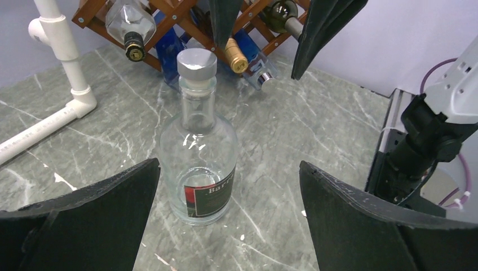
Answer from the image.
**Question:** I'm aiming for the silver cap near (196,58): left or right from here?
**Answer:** left

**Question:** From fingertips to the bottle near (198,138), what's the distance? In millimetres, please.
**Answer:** 106

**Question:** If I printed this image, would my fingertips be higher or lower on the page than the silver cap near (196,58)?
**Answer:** Lower.

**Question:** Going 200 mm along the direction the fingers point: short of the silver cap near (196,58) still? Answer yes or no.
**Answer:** No.

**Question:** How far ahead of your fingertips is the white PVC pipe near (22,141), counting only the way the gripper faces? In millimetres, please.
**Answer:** 154

